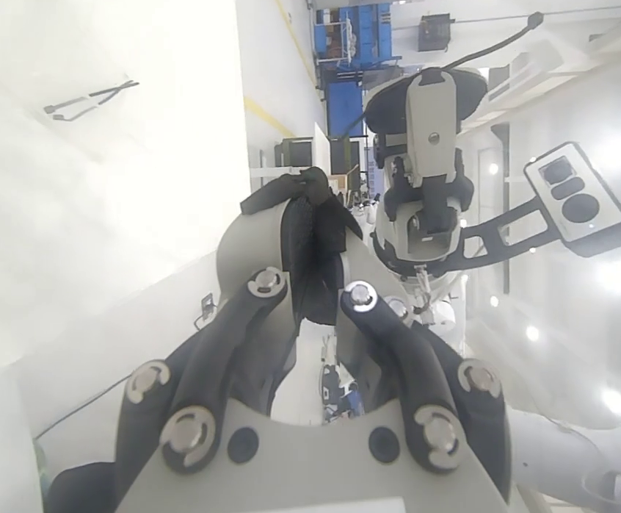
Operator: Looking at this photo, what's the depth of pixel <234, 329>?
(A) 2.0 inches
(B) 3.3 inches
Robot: B
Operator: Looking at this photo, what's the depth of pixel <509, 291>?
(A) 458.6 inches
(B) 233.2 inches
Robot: B
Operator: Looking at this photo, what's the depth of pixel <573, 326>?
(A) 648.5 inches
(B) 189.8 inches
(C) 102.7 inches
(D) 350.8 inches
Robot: B
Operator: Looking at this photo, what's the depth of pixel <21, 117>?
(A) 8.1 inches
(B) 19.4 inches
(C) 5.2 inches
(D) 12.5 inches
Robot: A
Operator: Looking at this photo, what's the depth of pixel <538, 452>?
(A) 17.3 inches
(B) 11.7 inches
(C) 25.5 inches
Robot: A
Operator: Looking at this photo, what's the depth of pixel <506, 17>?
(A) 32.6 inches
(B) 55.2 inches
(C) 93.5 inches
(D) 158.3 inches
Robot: D
